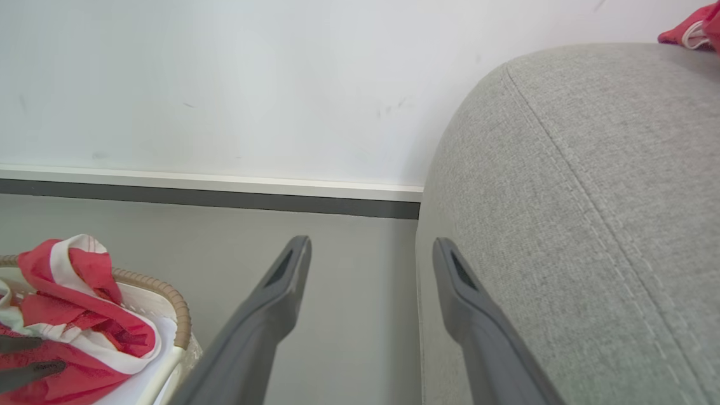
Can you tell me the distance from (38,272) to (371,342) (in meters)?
0.368

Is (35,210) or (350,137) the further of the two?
(35,210)

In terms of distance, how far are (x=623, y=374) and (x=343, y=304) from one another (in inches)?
15.56

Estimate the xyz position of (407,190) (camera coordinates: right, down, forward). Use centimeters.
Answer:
(7.9, -2.1, 53.1)

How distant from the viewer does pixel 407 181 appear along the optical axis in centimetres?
52.8

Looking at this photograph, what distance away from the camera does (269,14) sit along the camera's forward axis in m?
0.383

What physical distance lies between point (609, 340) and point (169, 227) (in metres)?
0.633

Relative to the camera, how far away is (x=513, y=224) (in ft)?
0.490

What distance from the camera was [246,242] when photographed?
536 millimetres

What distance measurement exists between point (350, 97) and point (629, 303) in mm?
404

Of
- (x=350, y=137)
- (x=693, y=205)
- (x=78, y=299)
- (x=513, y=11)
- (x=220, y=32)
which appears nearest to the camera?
(x=693, y=205)

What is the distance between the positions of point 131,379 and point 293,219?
0.336 m

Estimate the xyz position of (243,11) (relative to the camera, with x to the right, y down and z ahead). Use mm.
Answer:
(-139, -226, 383)

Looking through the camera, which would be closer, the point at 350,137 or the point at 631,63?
the point at 631,63

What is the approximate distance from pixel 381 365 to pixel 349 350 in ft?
0.153

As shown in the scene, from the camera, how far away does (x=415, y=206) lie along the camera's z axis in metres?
0.556

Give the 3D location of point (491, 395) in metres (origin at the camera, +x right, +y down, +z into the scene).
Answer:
(0.026, 0.039, 0.058)

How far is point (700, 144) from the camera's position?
11.9 cm

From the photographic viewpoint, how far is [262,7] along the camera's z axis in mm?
379

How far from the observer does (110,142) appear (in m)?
0.528

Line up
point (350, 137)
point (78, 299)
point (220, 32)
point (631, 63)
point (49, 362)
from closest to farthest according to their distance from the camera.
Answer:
point (631, 63) → point (49, 362) → point (78, 299) → point (220, 32) → point (350, 137)

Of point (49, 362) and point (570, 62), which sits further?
point (49, 362)

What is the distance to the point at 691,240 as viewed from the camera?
94 millimetres
